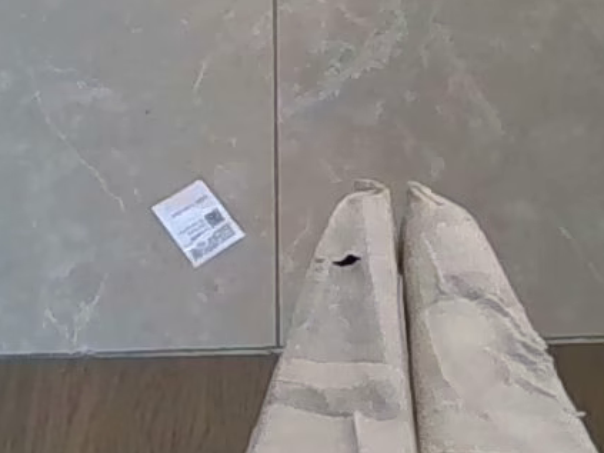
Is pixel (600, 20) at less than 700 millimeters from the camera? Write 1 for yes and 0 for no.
0
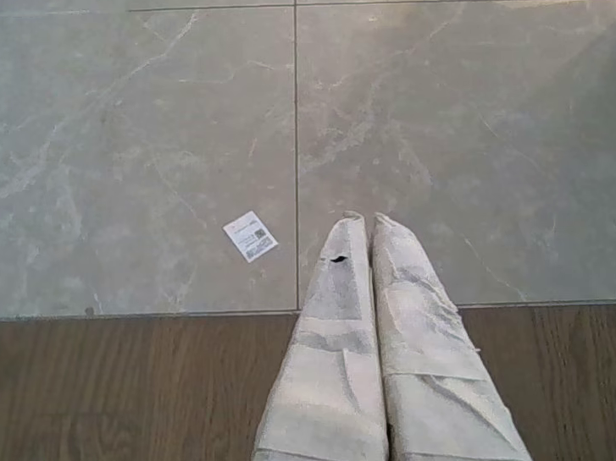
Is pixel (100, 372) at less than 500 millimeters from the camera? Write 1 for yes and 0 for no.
0
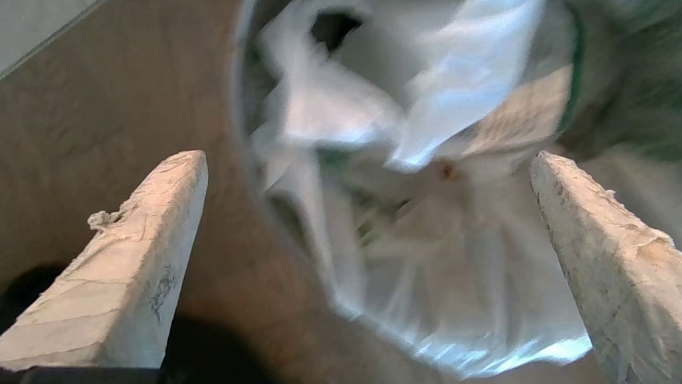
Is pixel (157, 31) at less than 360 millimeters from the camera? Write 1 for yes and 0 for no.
0
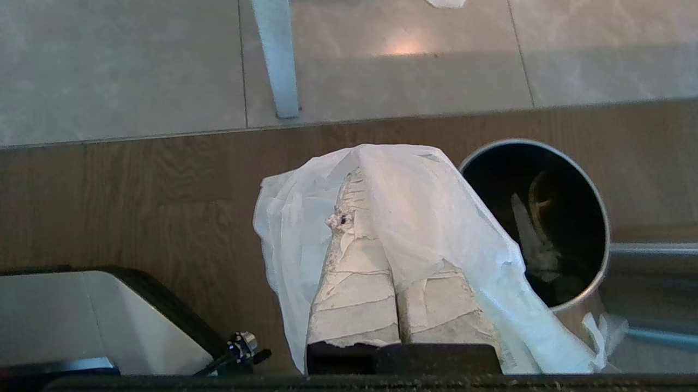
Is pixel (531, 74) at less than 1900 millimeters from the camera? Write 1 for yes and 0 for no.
1
